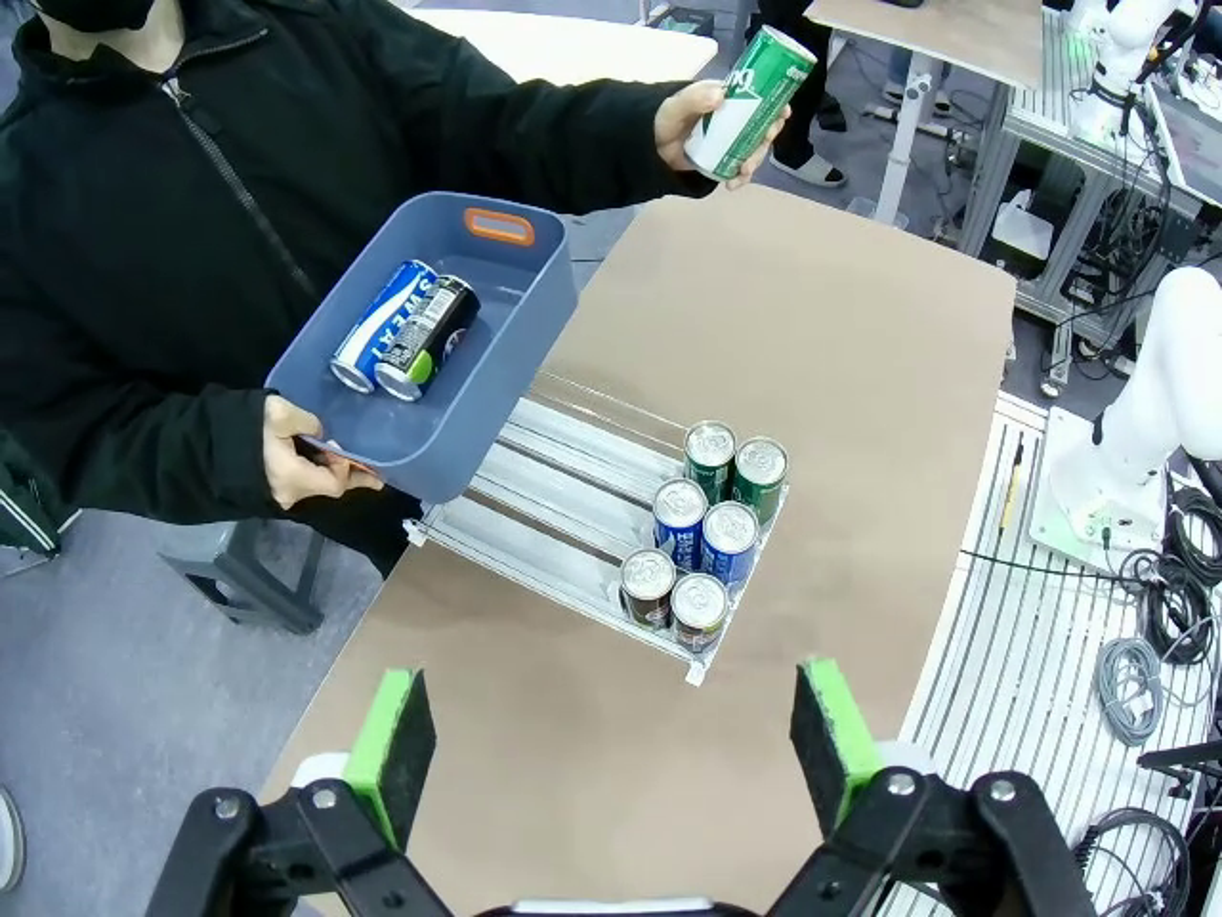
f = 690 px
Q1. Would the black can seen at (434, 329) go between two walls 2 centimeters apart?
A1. No

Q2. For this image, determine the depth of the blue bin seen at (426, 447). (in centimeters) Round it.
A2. 52 centimeters

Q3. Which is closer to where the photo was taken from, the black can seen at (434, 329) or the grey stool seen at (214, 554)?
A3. The black can

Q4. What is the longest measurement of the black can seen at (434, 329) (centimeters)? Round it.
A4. 12 centimeters

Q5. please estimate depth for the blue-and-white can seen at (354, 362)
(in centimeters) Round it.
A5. 59 centimeters

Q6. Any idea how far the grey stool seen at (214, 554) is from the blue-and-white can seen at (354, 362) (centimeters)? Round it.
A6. 103 centimeters

